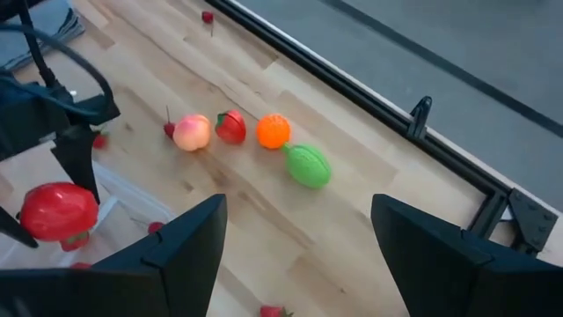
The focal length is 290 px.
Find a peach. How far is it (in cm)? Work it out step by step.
Pixel: (192, 131)
Endpoints: (173, 132), (210, 132)
Size in pixels = 210 − 173 = 37 px
Actual size ≈ 5.1 cm
Depth = focal length × actual size ÷ size in pixels = 290 × 5.1 ÷ 37 = 40.0 cm
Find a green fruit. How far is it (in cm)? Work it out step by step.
Pixel: (308, 163)
Endpoints: (287, 164), (330, 168)
Size in pixels = √((330 − 287)² + (168 − 164)²) = 43 px
Actual size ≈ 5.9 cm
Depth = focal length × actual size ÷ size in pixels = 290 × 5.9 ÷ 43 = 39.8 cm
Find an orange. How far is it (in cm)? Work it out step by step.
Pixel: (273, 128)
Endpoints: (273, 114), (273, 149)
Size in pixels = 149 − 114 = 35 px
Actual size ≈ 5.2 cm
Depth = focal length × actual size ÷ size in pixels = 290 × 5.2 ÷ 35 = 43.1 cm
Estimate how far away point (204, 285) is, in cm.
8.0
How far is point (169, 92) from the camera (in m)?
0.481
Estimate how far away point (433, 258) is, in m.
0.073
